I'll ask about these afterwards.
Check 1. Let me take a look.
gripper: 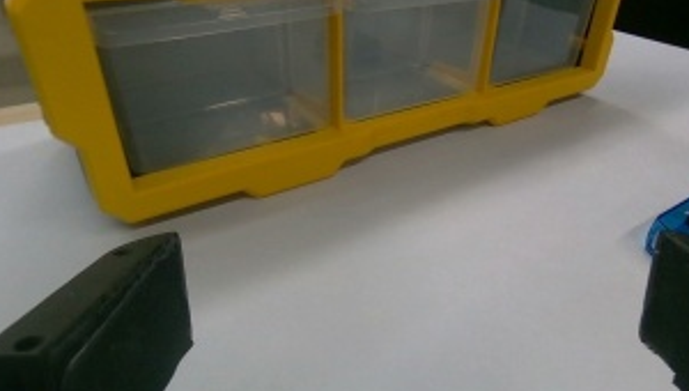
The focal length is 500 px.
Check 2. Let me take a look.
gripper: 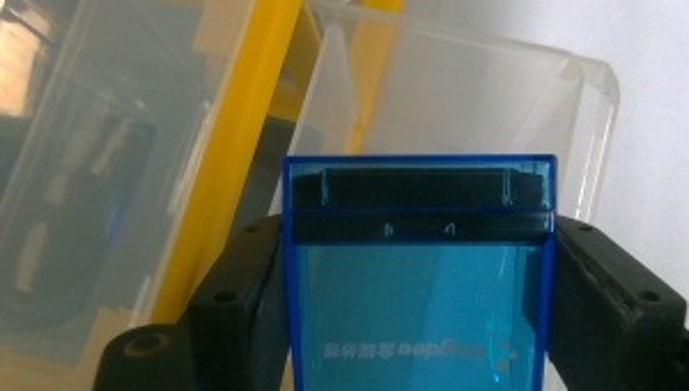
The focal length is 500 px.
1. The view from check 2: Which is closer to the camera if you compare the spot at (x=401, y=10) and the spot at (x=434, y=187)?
The spot at (x=434, y=187) is the nearer one.
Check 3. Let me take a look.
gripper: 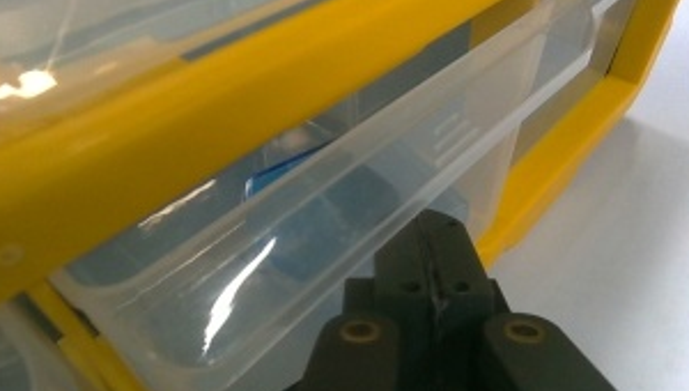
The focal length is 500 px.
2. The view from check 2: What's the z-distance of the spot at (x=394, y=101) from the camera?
It's about 0.238 metres away.
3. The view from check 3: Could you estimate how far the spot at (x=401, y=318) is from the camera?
0.079 metres.
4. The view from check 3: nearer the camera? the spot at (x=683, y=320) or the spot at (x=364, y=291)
The spot at (x=364, y=291) is closest.
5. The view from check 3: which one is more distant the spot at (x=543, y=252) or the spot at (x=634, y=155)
Looks like the spot at (x=634, y=155).
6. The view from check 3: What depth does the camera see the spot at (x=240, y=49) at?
Approximately 0.069 metres.
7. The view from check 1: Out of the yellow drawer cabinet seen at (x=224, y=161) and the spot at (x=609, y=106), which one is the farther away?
Probably the spot at (x=609, y=106).
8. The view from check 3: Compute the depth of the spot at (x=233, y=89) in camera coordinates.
0.065 metres, roughly.
